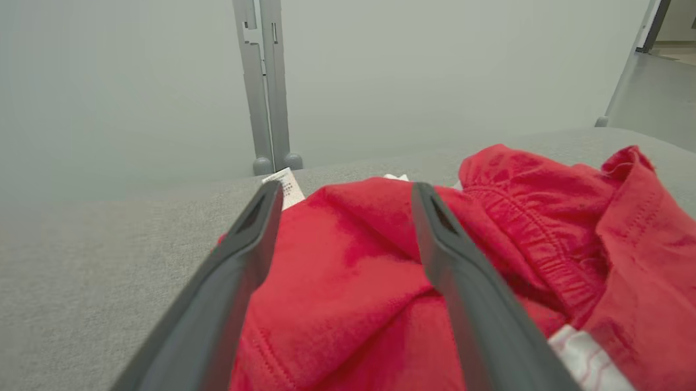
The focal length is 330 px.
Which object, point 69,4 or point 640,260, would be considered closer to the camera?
point 640,260

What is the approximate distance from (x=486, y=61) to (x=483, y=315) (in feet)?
2.599

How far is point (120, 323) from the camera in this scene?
0.207m

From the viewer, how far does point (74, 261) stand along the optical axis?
25.2cm

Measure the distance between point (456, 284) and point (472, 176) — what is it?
0.152 metres

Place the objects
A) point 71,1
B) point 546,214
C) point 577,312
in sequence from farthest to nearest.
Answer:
1. point 71,1
2. point 546,214
3. point 577,312

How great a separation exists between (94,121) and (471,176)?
630 millimetres

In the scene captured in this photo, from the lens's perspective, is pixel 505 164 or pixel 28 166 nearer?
pixel 505 164

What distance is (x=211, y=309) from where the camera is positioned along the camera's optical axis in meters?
0.065

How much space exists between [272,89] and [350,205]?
459 millimetres

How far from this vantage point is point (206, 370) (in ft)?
0.192

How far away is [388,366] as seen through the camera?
148 mm

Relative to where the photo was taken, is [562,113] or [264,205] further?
[562,113]

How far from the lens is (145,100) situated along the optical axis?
54.6 cm

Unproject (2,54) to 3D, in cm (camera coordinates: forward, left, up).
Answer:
(44.1, 53.2, 21.6)

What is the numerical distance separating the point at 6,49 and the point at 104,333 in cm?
54.0

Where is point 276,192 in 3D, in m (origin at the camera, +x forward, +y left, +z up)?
(0.098, 0.022, 0.001)

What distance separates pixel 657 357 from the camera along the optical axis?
0.355ft

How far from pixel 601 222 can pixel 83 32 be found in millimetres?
670

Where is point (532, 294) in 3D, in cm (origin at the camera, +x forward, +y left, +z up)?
(15.6, -8.6, -4.7)

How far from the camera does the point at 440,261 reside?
8.4 centimetres

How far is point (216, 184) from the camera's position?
0.373m

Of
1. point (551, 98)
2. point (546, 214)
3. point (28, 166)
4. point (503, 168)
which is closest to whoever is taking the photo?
point (546, 214)
